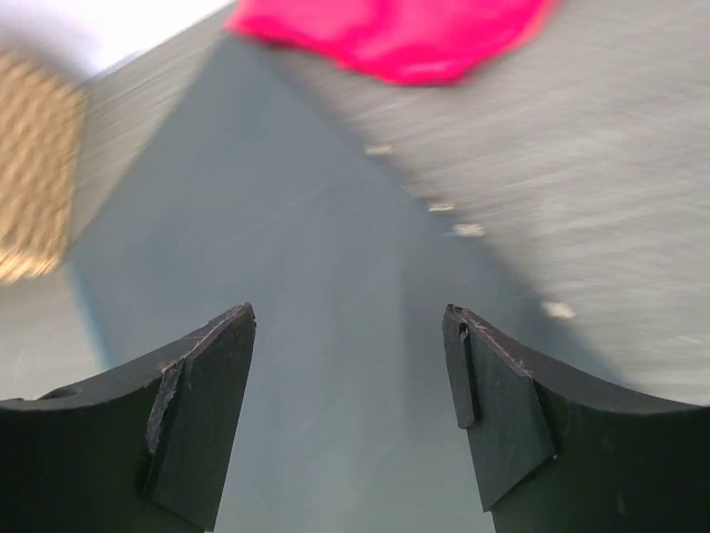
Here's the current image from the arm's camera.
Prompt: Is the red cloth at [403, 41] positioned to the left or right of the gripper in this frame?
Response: right

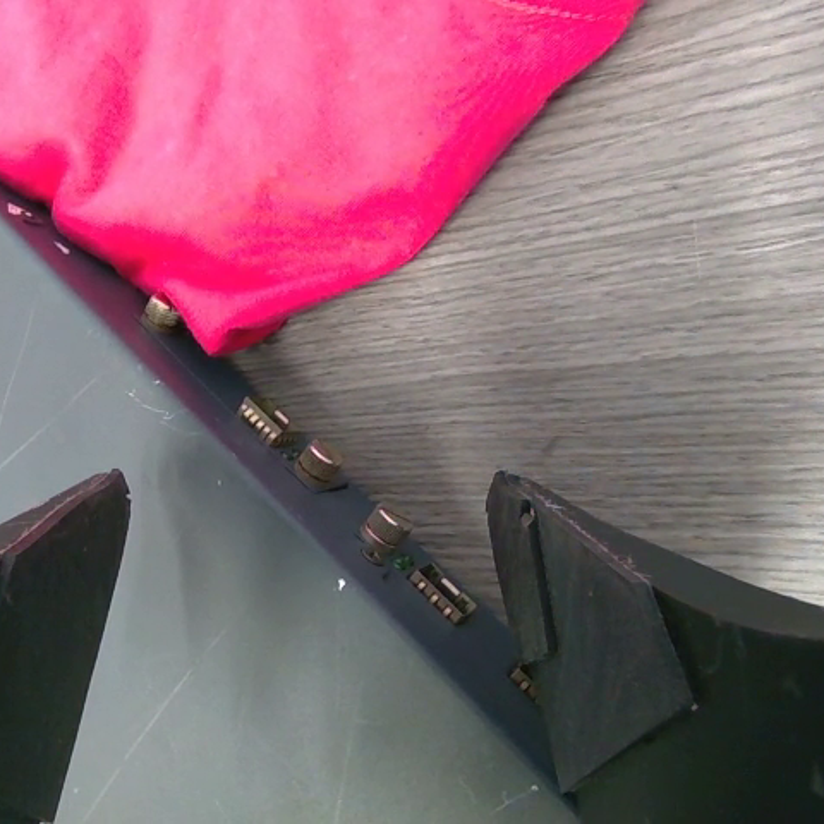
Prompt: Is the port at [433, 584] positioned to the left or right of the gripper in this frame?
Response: right

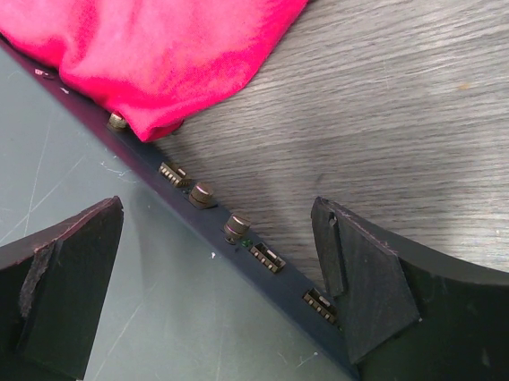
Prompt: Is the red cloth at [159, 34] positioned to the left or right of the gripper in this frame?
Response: left

